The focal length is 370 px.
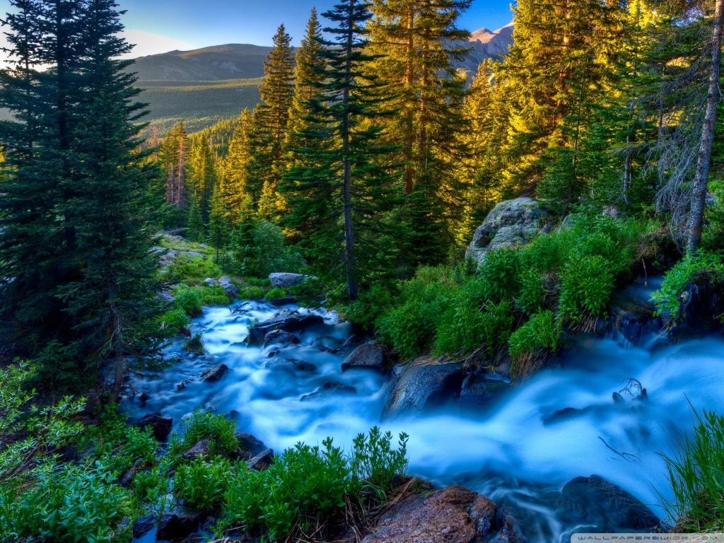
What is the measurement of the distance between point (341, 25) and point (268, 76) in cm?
3147

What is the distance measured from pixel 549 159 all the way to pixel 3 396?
2103 centimetres

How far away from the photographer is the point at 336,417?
9133mm

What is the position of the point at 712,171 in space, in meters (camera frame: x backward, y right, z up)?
(-10.69, 10.01, 2.86)

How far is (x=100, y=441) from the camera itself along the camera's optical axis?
891 cm

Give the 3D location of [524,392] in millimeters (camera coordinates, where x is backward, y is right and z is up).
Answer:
(-7156, 3119, -2307)

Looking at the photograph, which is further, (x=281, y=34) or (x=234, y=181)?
(x=234, y=181)

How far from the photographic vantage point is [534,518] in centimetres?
421

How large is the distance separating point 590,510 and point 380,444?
2460 mm

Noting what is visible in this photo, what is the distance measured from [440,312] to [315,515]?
7.07 m

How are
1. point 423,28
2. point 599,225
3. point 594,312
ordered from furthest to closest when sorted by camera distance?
1. point 423,28
2. point 599,225
3. point 594,312

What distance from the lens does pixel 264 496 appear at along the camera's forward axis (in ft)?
13.2

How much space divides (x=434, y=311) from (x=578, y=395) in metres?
4.37

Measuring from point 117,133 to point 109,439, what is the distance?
26.8 feet

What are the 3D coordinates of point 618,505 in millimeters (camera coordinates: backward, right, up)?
(-4160, 2852, -2608)

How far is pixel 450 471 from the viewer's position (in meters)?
5.90

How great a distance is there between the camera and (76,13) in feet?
45.2

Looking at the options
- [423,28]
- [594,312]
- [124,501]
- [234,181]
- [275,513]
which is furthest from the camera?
[234,181]

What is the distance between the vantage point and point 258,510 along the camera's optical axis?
4043 mm

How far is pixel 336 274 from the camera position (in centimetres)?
1412

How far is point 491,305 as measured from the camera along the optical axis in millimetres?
8898

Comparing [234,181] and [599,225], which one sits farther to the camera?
[234,181]

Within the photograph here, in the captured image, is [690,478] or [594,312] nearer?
[690,478]
